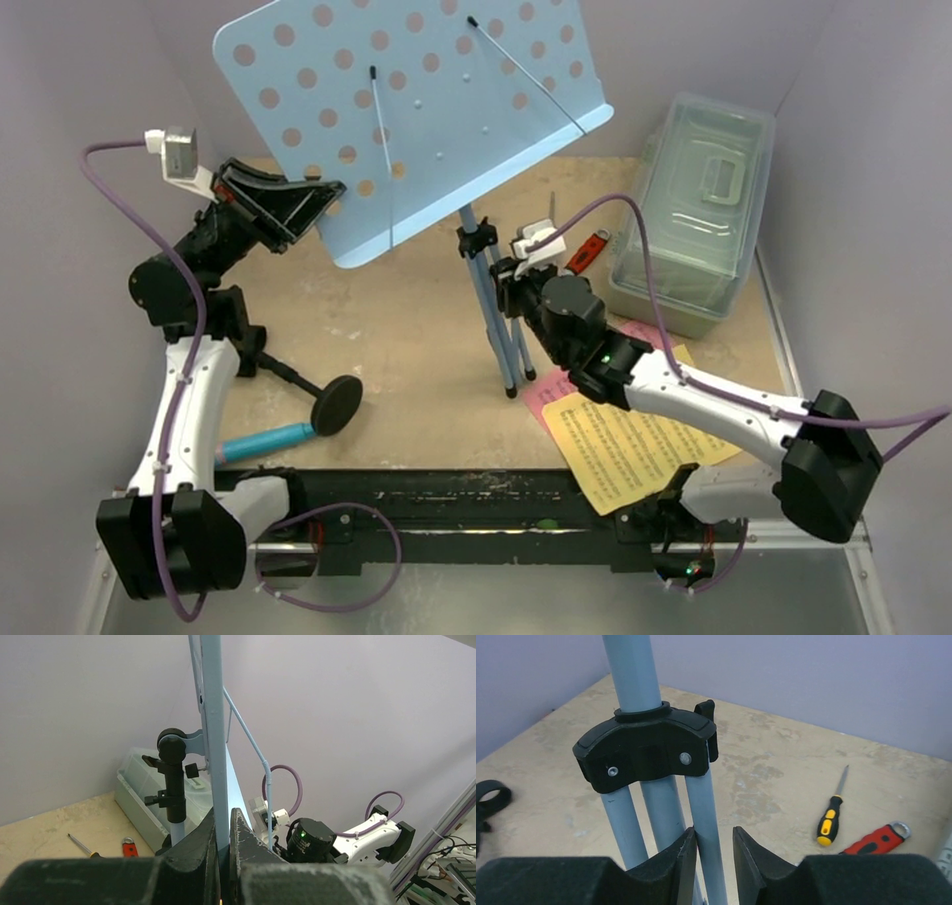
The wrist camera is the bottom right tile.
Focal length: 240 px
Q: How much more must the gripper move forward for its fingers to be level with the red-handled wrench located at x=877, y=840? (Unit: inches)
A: about 4.8 in
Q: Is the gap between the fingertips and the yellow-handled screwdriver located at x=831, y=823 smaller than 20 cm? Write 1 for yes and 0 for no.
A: 0
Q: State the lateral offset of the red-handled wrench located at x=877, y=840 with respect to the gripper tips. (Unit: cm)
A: right by 25.5 cm
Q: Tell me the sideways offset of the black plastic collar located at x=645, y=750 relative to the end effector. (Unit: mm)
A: left by 30 mm
